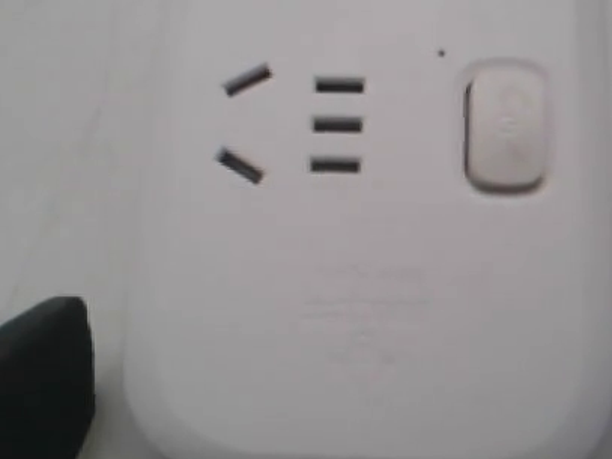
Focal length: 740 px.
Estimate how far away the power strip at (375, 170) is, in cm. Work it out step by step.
Real size: about 6.8 cm
Edge pixels: (151, 170), (602, 170)
Apparent size = 602 - 151 = 451 px
Distance from the camera = focal length * real size / apparent size = 740 * 6.8 / 451 = 11.2 cm
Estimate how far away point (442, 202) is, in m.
0.108
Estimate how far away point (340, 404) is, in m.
0.102
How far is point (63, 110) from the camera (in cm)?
14.5
